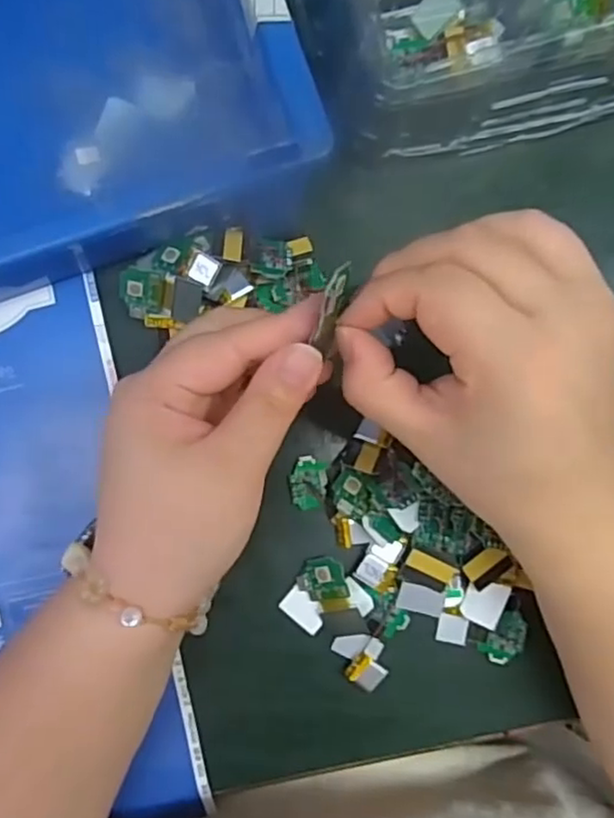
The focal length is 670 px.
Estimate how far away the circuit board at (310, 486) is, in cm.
32.3
